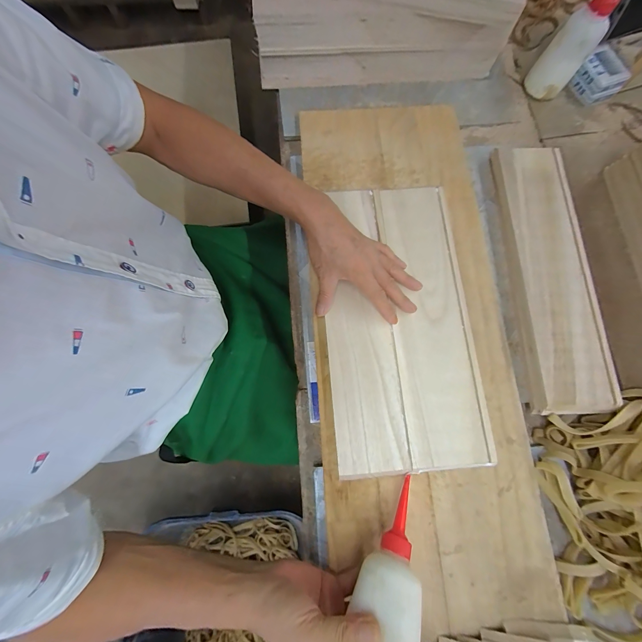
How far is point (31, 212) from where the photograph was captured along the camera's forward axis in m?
0.165

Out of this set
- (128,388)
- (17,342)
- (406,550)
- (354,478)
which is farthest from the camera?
(354,478)

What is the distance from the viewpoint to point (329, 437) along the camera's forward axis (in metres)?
0.331

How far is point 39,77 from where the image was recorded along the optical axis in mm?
208

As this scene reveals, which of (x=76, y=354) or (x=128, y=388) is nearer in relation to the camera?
(x=76, y=354)

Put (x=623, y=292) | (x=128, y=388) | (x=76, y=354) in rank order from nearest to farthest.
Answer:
(x=76, y=354) < (x=128, y=388) < (x=623, y=292)

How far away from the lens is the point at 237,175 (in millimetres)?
308

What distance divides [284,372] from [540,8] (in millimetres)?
819

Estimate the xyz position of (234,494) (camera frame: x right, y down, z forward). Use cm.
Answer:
(-29.5, 58.9, 92.7)

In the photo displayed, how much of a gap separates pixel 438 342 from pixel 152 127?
0.416m

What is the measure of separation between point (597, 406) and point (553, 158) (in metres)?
0.355

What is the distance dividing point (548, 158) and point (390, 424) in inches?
17.89

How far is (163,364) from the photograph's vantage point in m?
0.240

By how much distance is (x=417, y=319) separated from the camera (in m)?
0.361

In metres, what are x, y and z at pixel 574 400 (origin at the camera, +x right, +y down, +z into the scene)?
(0.309, 0.097, 0.333)

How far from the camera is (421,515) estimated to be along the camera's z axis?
0.315 m

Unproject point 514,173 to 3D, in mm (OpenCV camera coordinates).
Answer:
(290, -222, 410)

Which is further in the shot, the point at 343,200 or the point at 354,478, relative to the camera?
the point at 343,200

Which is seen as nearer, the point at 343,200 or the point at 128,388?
the point at 128,388

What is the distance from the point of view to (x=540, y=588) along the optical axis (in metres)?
0.307

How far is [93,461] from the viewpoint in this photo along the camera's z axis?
224 millimetres

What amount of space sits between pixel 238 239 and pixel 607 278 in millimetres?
569

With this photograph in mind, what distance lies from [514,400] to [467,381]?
65 mm
